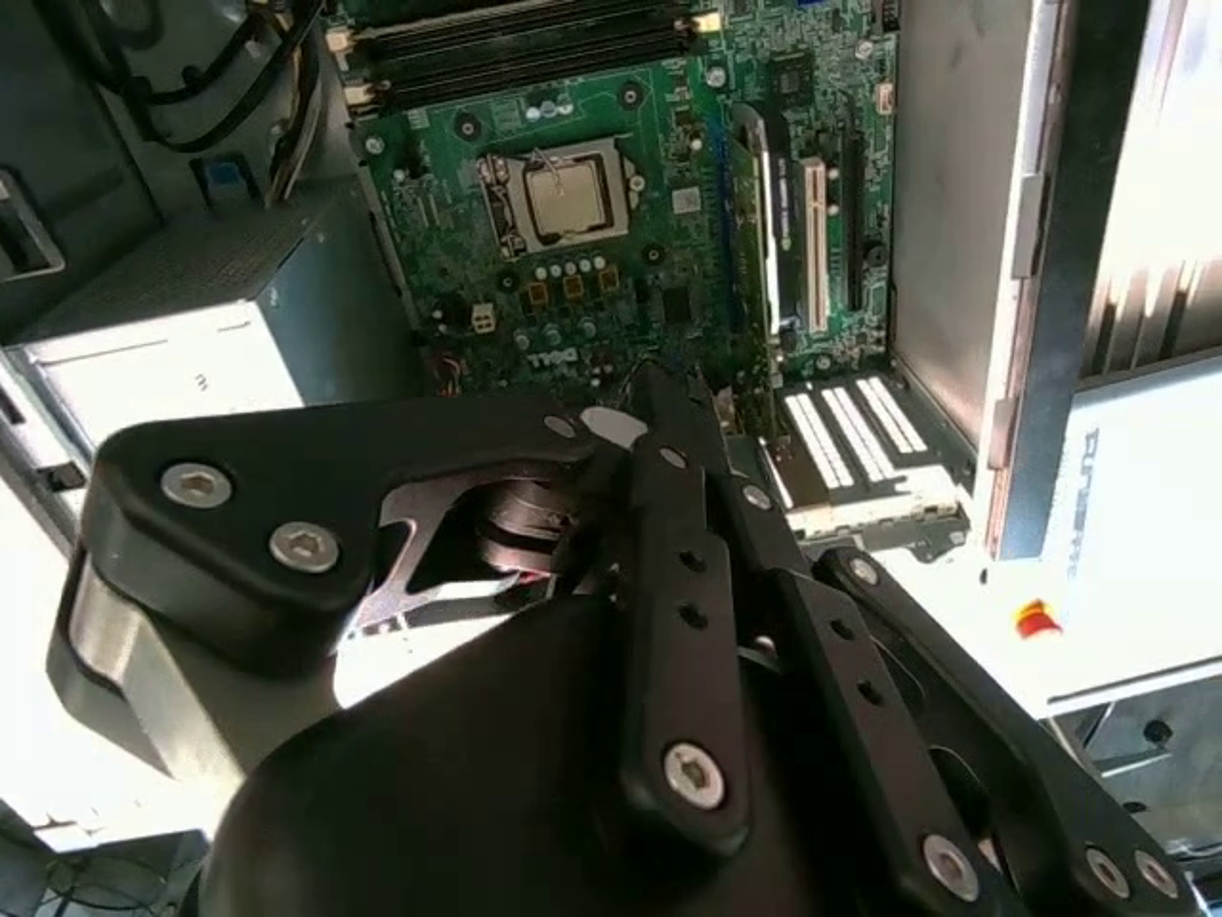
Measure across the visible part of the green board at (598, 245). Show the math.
True span ≈ 24.6 cm
Endpoints: (411, 303), (889, 156)
Apparent span = sqrt((889 - 411)^2 + (303 - 156)^2) = 500 px
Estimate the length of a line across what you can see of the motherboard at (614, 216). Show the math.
True span ≈ 25.1 cm
Endpoints: (379, 216), (890, 216)
Apparent span = 890 - 379 = 511 px
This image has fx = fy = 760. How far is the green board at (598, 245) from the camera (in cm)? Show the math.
Distance from the camera = focal length * true span / apparent span = 760 * 24.6 / 500 = 37.4 cm
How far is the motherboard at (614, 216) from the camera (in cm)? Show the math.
Distance from the camera = focal length * true span / apparent span = 760 * 25.1 / 511 = 37.3 cm
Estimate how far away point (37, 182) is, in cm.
27.7
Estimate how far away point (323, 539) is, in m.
0.075
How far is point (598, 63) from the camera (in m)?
0.327
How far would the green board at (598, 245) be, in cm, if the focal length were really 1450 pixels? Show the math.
Distance from the camera = focal length * true span / apparent span = 1450 * 24.6 / 500 = 71.3 cm
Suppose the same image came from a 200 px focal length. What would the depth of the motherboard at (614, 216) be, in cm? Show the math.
Distance from the camera = focal length * true span / apparent span = 200 * 25.1 / 511 = 9.8 cm
